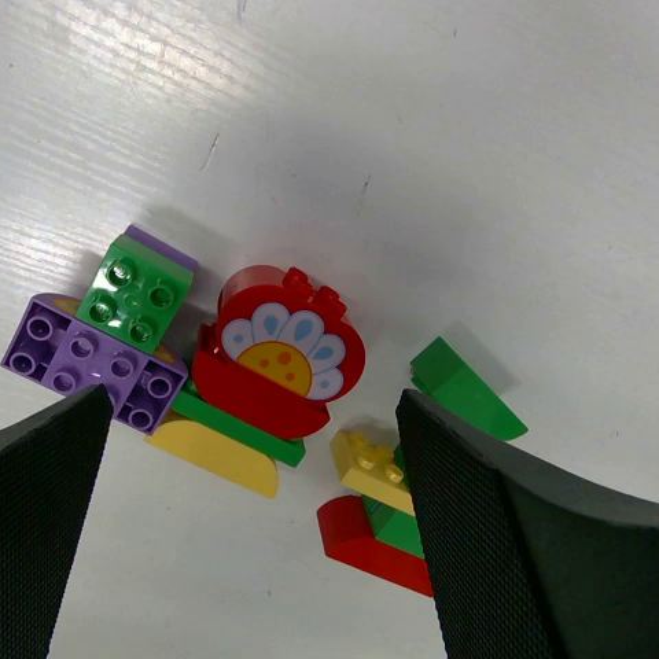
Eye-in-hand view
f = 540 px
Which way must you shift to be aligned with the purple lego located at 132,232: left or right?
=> left
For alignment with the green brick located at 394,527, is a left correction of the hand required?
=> no
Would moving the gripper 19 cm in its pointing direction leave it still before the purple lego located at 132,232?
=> no
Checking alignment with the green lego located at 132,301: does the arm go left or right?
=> left
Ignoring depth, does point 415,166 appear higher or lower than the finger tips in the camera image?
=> higher
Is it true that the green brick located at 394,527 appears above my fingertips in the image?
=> no
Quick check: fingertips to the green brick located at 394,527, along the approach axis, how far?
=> 0.9 cm
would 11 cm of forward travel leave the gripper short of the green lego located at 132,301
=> no
